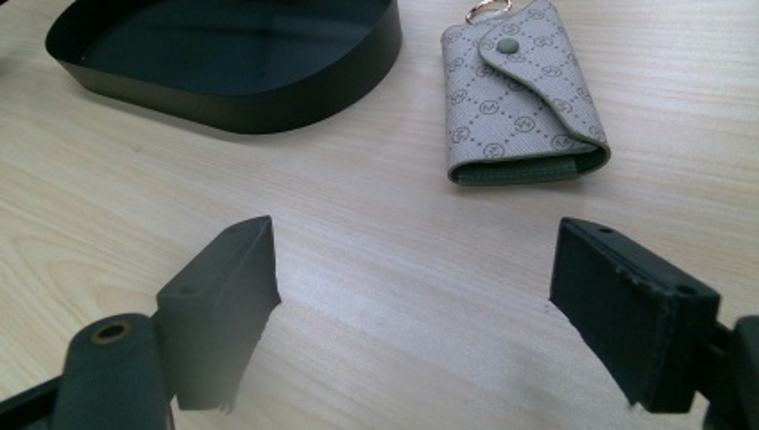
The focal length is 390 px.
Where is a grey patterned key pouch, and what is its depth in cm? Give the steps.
Pixel: (525, 131)
Opposite edges: (449, 122), (584, 80)
Size in the image = √((584 - 449)² + (122 - 80)²) = 141 px
Physical size ≈ 6.1 cm
Distance = focal length × physical size / size in the image = 390 × 6.1 / 141 = 16.9 cm
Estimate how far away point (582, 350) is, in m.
0.133
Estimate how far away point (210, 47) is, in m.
0.296
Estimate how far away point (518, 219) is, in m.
0.166
